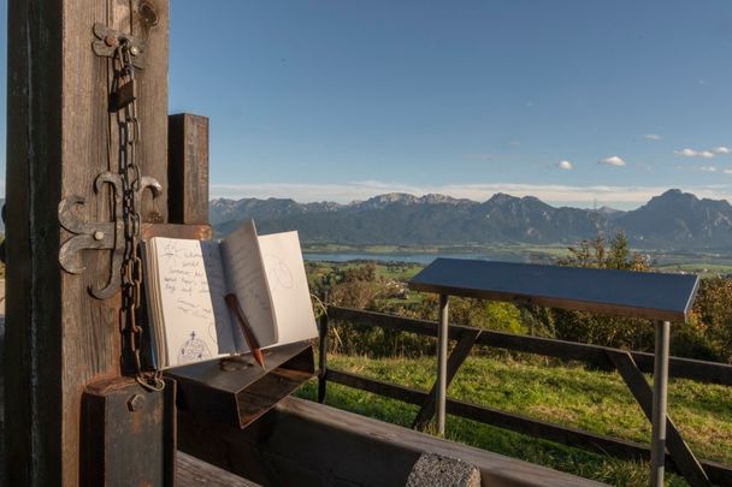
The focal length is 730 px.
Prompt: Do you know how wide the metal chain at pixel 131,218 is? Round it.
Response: That'd be about 3 cm.

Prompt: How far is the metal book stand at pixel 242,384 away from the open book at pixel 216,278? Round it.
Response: ~18 cm

